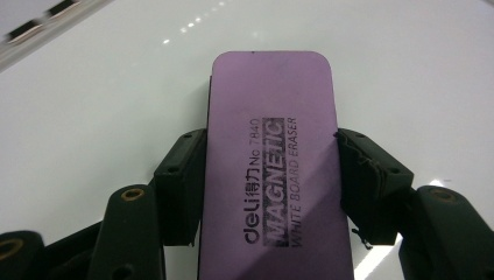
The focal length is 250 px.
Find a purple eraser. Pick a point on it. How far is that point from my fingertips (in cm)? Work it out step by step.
Where the fingertips would meet: at (268, 157), depth ≈ 11.4 cm
Purple eraser: at (275, 237), depth ≈ 7.8 cm
Ahead = object depth - fingertip depth = 7.8 - 11.4 = -3.6 cm
Right of the fingertips ≈ -0.1 cm
Down from the fingertips ≈ 2.2 cm
Total distance = sqrt(ahead^2 + right^2 + down^2) = sqrt((-3.6)^2 + (-0.1)^2 + 2.2^2) = 4.2 cm
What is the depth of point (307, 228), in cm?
7.9
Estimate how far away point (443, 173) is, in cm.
12.0
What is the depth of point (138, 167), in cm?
12.4
